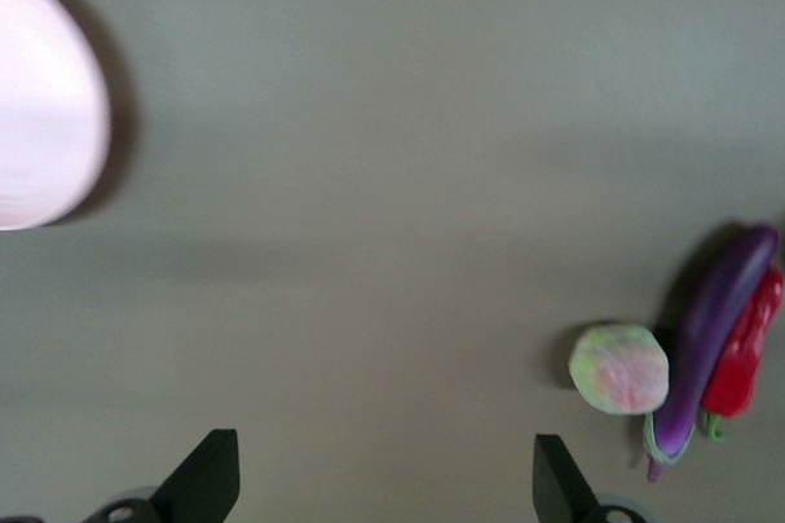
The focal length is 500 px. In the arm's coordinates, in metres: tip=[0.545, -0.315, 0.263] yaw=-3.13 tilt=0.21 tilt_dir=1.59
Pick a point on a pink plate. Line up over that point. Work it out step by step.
Pink plate: at (39, 99)
Going straight down, the gripper lands at: (404, 252)
Offset right in the image ≈ -0.269 m
Offset up in the image ≈ 0.126 m
Image right, in the arm's axes = (cos(yaw), sin(yaw)) = (cos(-3.13), sin(-3.13)) = (-1.000, -0.012)
Image up, in the arm's axes = (-sin(yaw), cos(yaw)) = (0.012, -1.000)
Move = offset right × image right + offset up × image up = -0.269 × (-1.000, -0.012) + 0.126 × (0.012, -1.000) = (0.271, -0.123) m
Goal = tip + move = (0.545, -0.315) + (0.271, -0.123) = (0.816, -0.438) m
Distance to move = √(0.271² + (-0.123)²) = 0.298 m
Already lined up (within 0.02 m)? 0.298 ≥ 0.02, so no
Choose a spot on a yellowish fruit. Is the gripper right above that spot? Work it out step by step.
Yellowish fruit: at (618, 368)
Going straight down, the gripper lands at: (404, 252)
Offset right in the image ≈ 0.171 m
Offset up in the image ≈ -0.087 m
Image right, in the arm's axes = (cos(yaw), sin(yaw)) = (cos(-3.13), sin(-3.13)) = (-1.000, -0.012)
Image up, in the arm's axes = (-sin(yaw), cos(yaw)) = (0.012, -1.000)
Move = offset right × image right + offset up × image up = 0.171 × (-1.000, -0.012) + (-0.087) × (0.012, -1.000) = (-0.172, 0.085) m
Goal = tip + move = (0.545, -0.315) + (-0.172, 0.085) = (0.373, -0.230) m
Distance to move = √((-0.172)² + 0.085²) = 0.192 m
Lined up (within 0.02 m)? 0.192 ≥ 0.02, so no
